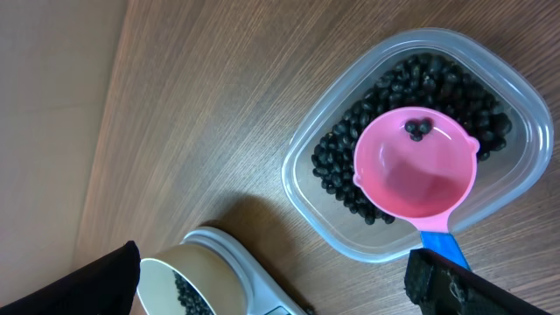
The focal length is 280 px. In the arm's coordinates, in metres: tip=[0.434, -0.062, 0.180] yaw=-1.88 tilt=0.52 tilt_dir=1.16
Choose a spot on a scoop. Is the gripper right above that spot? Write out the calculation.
Scoop: at (415, 175)
Spot straight below the gripper: (371, 145)
Offset right in the image ≈ 0.033 m
Offset up in the image ≈ -0.020 m
Image right, in the arm's axes = (cos(yaw), sin(yaw)) = (cos(-1.88), sin(-1.88)) = (-0.304, -0.953)
Image up, in the arm's axes = (-sin(yaw), cos(yaw)) = (0.953, -0.304)
Move = offset right × image right + offset up × image up = 0.033 × (-0.304, -0.953) + (-0.020) × (0.953, -0.304) = (-0.029, -0.025) m
Target = tip + move = (0.434, -0.062) + (-0.029, -0.025) = (0.405, -0.087) m
Distance to move = √((-0.029)² + (-0.025)²) = 0.038 m
Lined up (within 0.02 m)? 0.038 ≥ 0.02, so no
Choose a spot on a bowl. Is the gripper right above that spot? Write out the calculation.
Bowl: at (189, 259)
Spot straight below the gripper: (371, 145)
Offset right in the image ≈ -0.186 m
Offset up in the image ≈ -0.172 m
Image right, in the arm's axes = (cos(yaw), sin(yaw)) = (cos(-1.88), sin(-1.88)) = (-0.304, -0.953)
Image up, in the arm's axes = (-sin(yaw), cos(yaw)) = (0.953, -0.304)
Move = offset right × image right + offset up × image up = -0.186 × (-0.304, -0.953) + (-0.172) × (0.953, -0.304) = (-0.107, 0.230) m
Target = tip + move = (0.434, -0.062) + (-0.107, 0.230) = (0.327, 0.168) m
Distance to move = √((-0.107)² + 0.230²) = 0.254 m
Lined up (within 0.02 m)? 0.254 ≥ 0.02, so no
